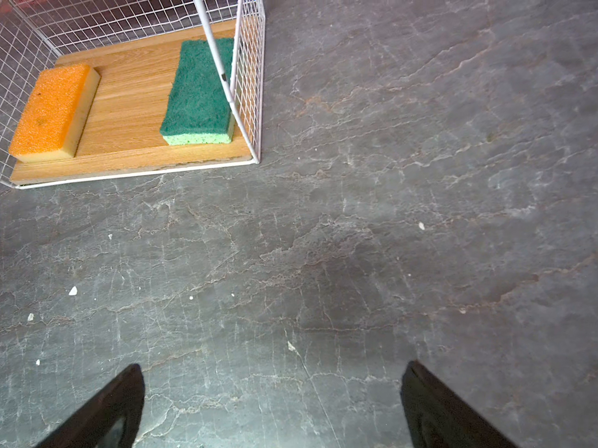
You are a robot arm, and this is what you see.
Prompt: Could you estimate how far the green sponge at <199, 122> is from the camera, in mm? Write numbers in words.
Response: Two hundred fifty-one millimetres.

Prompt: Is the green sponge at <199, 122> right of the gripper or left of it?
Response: Left.

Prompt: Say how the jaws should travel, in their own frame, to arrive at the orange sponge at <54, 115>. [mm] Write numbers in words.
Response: Two hundred thirty-eight millimetres to the left; sixty millimetres up; two hundred sixty-two millimetres forward.

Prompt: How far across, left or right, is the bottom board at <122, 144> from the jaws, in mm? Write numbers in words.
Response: One hundred fifty-seven millimetres to the left.

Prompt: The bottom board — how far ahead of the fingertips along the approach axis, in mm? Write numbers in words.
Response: Two hundred forty millimetres.

